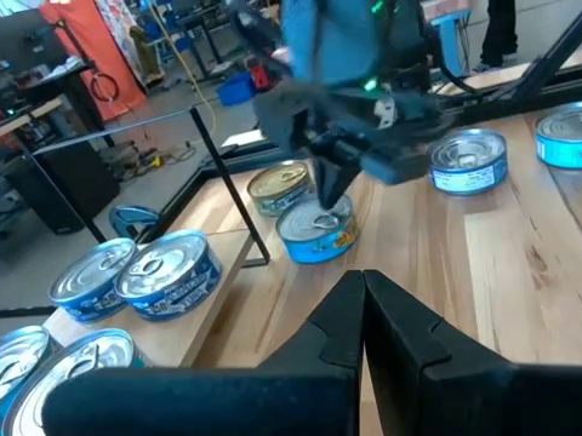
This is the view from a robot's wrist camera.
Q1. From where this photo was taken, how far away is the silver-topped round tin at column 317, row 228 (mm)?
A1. 397 millimetres

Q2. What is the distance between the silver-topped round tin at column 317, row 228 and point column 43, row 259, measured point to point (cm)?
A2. 319.9 centimetres

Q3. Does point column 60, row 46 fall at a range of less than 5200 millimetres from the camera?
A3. yes

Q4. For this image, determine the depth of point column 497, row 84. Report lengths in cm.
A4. 54.2 centimetres

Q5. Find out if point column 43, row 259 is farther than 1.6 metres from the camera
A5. yes

